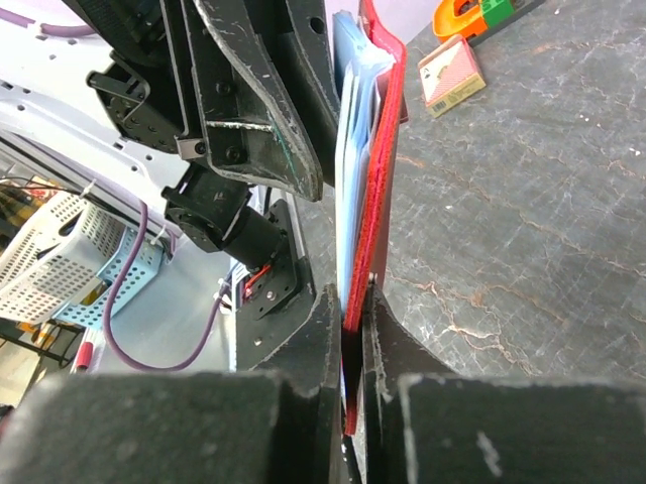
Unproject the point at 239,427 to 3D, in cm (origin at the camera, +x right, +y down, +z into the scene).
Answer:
(-0.7, 1.5, 3.6)

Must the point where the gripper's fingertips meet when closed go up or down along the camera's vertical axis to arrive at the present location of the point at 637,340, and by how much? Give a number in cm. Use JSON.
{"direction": "down", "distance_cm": 3.7}

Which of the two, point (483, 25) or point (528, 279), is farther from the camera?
point (483, 25)

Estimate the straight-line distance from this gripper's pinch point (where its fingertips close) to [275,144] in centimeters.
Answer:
7.1

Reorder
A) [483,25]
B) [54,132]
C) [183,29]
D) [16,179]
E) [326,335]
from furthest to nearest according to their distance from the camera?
1. [16,179]
2. [483,25]
3. [54,132]
4. [183,29]
5. [326,335]

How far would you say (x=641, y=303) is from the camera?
23.3 cm

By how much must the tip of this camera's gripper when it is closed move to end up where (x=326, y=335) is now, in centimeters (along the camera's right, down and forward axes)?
(-1.0, 0.4, -5.1)

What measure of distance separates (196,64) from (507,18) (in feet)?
1.447

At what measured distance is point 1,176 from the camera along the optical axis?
746mm

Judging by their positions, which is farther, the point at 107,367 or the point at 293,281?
the point at 107,367

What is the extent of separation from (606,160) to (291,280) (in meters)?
0.322

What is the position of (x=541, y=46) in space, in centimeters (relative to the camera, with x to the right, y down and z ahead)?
(22.4, -20.1, 42.8)

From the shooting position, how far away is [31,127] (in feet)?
1.424

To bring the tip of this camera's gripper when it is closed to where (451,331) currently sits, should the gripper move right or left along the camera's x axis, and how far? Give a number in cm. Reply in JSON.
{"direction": "right", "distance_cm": 8.4}

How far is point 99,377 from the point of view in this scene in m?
0.036

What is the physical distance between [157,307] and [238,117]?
61.6 cm

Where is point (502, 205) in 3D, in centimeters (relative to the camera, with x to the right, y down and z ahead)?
(14.8, -3.0, 34.8)

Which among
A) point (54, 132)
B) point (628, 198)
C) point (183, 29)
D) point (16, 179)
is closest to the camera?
point (183, 29)

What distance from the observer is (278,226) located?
0.588 meters

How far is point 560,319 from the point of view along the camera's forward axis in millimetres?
262

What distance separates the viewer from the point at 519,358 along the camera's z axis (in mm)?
267

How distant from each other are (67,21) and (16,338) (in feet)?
16.216

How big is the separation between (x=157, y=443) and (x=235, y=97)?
0.626ft

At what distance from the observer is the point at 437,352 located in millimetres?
314

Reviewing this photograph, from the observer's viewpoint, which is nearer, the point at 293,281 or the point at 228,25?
the point at 228,25

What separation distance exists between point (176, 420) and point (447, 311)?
0.316 metres

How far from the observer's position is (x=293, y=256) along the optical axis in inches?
20.41
